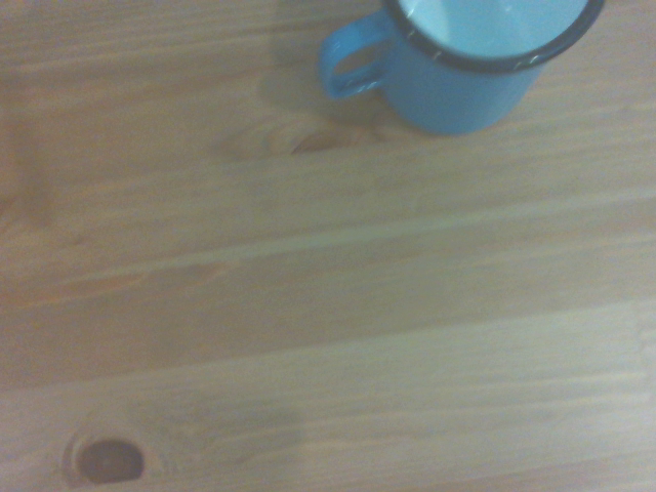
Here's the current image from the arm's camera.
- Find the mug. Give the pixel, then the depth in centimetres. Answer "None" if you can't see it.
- (467, 63), 22.7 cm
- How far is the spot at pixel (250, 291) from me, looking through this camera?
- 30.0 cm
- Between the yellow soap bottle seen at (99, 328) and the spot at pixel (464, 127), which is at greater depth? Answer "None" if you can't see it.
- None
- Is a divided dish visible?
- No
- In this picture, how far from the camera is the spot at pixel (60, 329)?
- 29.9 cm
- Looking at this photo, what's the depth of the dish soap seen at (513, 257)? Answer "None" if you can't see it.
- None
